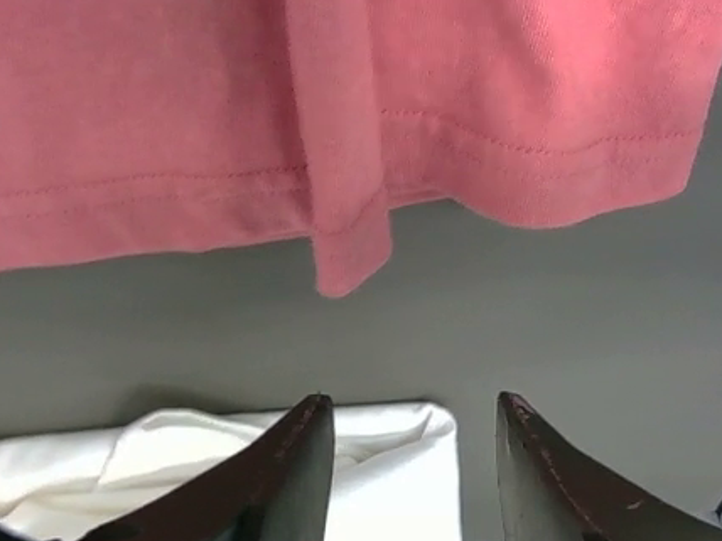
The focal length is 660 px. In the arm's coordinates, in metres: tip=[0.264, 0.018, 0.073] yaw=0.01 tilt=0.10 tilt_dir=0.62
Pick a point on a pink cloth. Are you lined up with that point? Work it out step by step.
Pink cloth: pixel (98, 90)
Going straight down, the gripper lands at: (395, 238)
Offset right in the picture ≈ -0.064 m
Offset up in the picture ≈ 0.056 m
Picture right, in the arm's axes = (cos(yaw), sin(yaw)) = (cos(0.01), sin(0.01)) = (1.000, 0.010)
Picture up, in the arm's axes = (-sin(yaw), cos(yaw)) = (-0.010, 1.000)
Move = offset right × picture right + offset up × picture up = -0.064 × (1.000, 0.010) + 0.056 × (-0.010, 1.000) = (-0.065, 0.055) m
Goal = tip + move = (0.264, 0.018) + (-0.065, 0.055) = (0.199, 0.073) m
Length of the move = √((-0.065)² + 0.055²) = 0.085 m
Lined up (within 0.02 m)? 0.085 ≥ 0.02, so no
